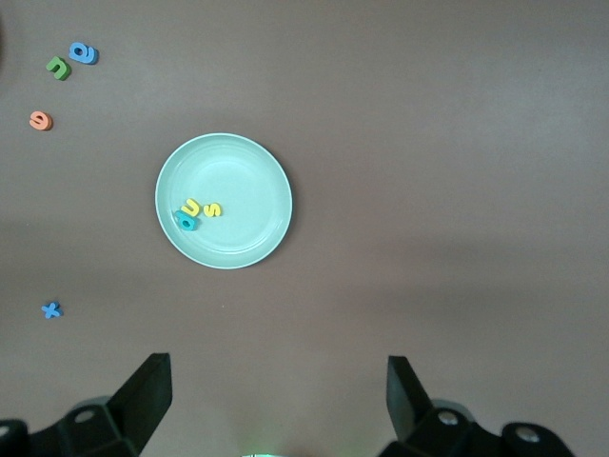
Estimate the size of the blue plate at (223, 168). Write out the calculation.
Real size: about 19.9 cm
Opposite edges: (155, 201), (291, 201)
Size in the image = 291 - 155 = 136 px
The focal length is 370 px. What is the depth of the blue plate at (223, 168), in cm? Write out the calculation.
Depth = focal length * real size / size in the image = 370 * 19.9 / 136 = 54.1 cm
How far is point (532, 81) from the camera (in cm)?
51.8
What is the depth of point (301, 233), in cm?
56.9
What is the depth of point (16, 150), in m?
0.55
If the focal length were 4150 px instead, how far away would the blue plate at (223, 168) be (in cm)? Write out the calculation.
Depth = focal length * real size / size in the image = 4150 * 19.9 / 136 = 607.2 cm
